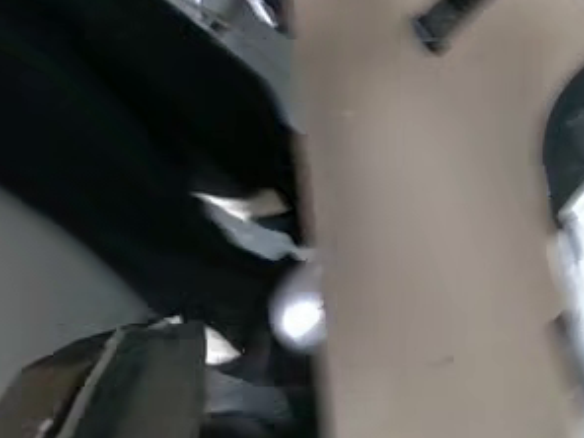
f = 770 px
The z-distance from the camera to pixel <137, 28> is 87 centimeters.
